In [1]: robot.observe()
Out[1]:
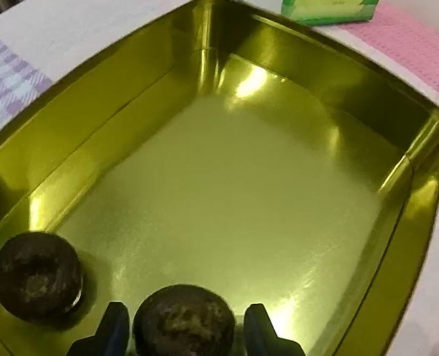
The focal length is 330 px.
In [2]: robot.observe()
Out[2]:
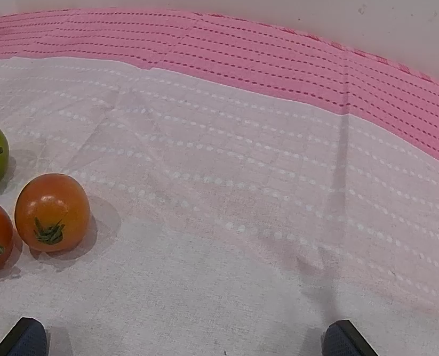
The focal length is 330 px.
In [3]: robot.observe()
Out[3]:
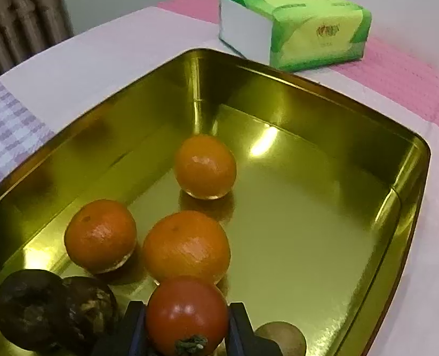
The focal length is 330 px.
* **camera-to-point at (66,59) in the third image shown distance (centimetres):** 36.0
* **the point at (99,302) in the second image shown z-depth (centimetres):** 11.3
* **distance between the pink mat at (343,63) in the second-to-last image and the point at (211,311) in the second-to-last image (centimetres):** 25.9
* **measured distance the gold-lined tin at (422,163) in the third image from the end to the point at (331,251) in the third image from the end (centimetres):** 8.7
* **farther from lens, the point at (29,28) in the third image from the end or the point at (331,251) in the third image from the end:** point at (29,28) in the third image from the end
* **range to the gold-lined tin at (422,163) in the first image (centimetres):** 18.1
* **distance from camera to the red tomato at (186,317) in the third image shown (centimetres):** 9.9
